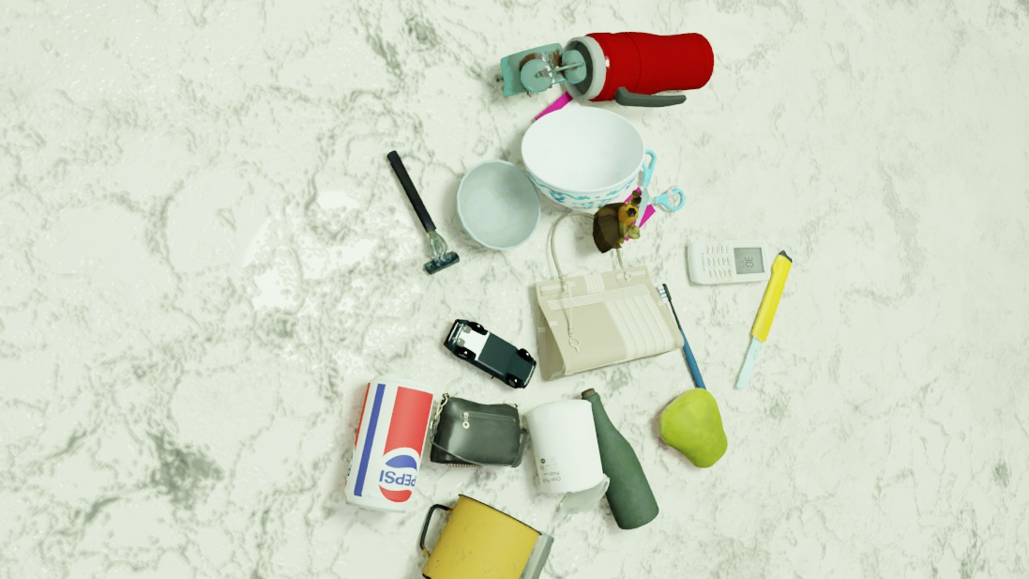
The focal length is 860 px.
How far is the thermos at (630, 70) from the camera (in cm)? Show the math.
Edges: (565, 49), (710, 44)
Physical size across the view ≈ 18.8 cm
Size in the image = √((710 − 565)² + (49 − 44)²) = 145 px
Depth = focal length × physical size / size in the image = 860 × 18.8 / 145 = 111.5 cm
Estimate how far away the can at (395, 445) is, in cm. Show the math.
Edges: (404, 383), (375, 509)
Physical size across the view ≈ 13.4 cm
Size in the image = √((404 − 375)² + (509 − 383)²) = 129 px
Depth = focal length × physical size / size in the image = 860 × 13.4 / 129 = 89.3 cm
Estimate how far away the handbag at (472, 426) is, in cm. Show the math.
Edges: (432, 436), (528, 437)
Physical size across the view ≈ 10.7 cm
Size in the image = √((528 − 432)² + (437 − 436)²) = 96 px
Depth = focal length × physical size / size in the image = 860 × 10.7 / 96 = 95.9 cm
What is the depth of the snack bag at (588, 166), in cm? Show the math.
Edges: (521, 157), (655, 157)
Physical size across the view ≈ 17.2 cm
Size in the image = 655 − 521 = 134 px
Depth = focal length × physical size / size in the image = 860 × 17.2 / 134 = 110.4 cm
